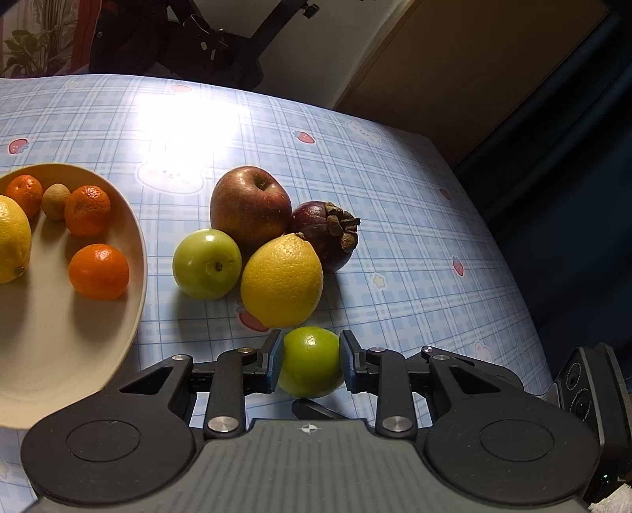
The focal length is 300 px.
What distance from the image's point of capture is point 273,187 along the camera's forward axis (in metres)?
0.213

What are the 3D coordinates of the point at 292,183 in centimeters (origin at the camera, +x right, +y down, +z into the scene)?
(-2.0, -8.9, 30.2)

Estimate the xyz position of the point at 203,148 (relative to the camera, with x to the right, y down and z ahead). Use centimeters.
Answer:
(-11.0, -12.3, 27.1)

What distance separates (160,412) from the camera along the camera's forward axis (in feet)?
0.198

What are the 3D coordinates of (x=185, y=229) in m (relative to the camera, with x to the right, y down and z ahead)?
(-0.101, -0.031, 0.221)

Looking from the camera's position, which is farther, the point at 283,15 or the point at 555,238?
the point at 283,15

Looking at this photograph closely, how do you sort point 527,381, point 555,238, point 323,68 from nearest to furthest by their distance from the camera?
point 527,381, point 555,238, point 323,68

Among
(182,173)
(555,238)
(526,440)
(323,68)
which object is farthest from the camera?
(323,68)

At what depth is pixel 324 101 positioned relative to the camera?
1.143 meters

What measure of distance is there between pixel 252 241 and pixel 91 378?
143 millimetres

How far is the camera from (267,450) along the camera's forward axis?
0.053m

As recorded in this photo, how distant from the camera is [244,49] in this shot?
707 mm

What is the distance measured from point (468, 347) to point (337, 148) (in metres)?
0.305

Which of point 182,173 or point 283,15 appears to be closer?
point 182,173

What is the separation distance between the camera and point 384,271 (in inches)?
11.81

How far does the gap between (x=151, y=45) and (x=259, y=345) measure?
42.08 inches

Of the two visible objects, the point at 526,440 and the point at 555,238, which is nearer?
the point at 526,440

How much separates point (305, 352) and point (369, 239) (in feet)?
0.635

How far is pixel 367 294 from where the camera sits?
274 mm

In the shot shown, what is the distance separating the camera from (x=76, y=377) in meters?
0.130

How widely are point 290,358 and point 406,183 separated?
351mm

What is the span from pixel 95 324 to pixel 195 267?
0.265 feet

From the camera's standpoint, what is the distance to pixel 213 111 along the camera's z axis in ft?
1.008
